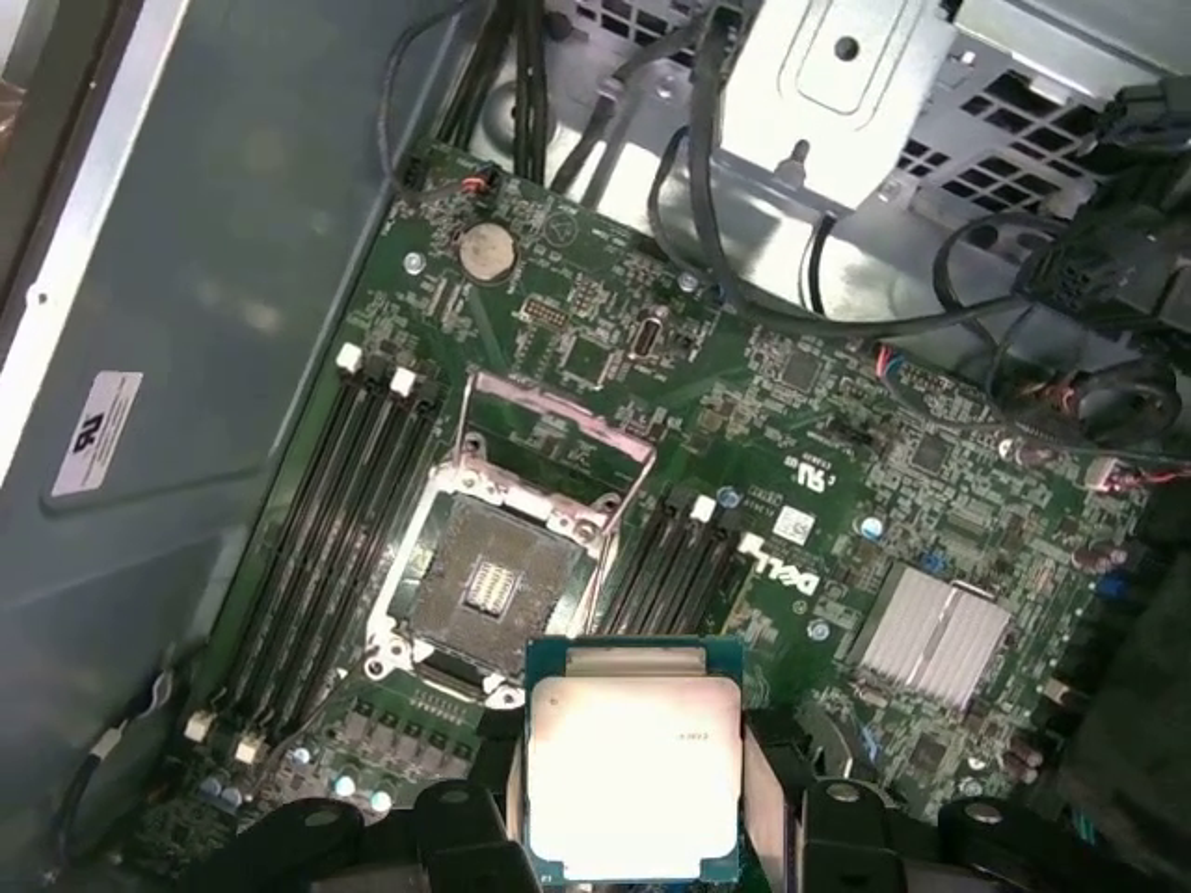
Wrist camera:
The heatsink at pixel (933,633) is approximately 47 millimeters in width.
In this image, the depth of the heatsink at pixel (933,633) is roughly 273 millimeters.
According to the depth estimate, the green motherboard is 279 millimeters from the camera.
